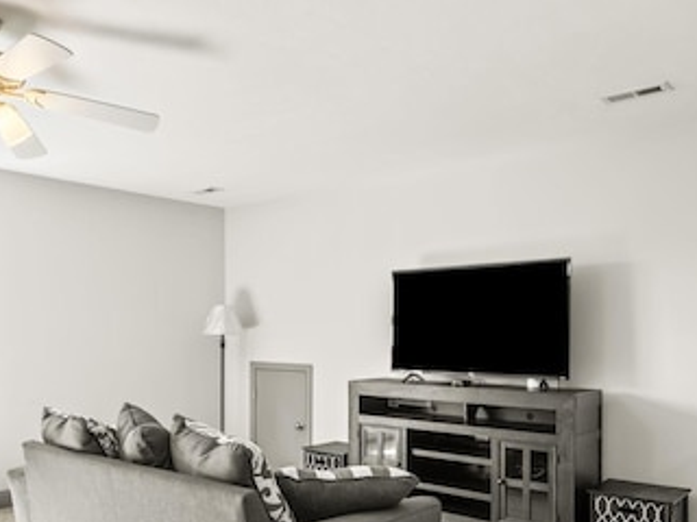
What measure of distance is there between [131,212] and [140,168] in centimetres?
95

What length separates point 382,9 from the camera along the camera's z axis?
2.81 metres

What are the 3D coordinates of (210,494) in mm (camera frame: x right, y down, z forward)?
(-442, 745, 2262)

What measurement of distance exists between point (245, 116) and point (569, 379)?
2559 mm

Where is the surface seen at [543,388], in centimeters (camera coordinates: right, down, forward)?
(118, 79, 462)

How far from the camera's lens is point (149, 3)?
2652 millimetres

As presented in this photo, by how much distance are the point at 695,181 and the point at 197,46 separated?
114 inches

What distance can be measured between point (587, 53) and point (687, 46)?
1.28 feet

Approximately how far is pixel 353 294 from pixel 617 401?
213 cm

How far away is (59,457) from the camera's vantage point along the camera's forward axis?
9.38ft

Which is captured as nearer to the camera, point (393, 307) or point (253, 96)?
point (253, 96)

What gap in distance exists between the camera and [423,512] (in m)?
2.60

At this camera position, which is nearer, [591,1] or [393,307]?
[591,1]

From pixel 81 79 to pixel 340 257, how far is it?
295 cm

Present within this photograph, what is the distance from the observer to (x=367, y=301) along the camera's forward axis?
5.78 metres

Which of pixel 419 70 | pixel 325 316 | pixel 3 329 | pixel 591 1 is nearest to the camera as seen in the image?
pixel 591 1

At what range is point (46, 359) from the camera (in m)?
5.33

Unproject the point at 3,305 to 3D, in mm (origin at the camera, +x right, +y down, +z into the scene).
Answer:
(-2493, 320, 5097)

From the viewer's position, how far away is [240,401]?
6636 millimetres

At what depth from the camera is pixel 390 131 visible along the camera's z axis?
4437mm

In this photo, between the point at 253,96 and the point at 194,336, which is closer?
the point at 253,96

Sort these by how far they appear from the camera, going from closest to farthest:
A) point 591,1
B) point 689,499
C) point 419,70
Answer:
point 591,1 → point 419,70 → point 689,499

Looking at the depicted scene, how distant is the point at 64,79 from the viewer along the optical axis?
3387 mm
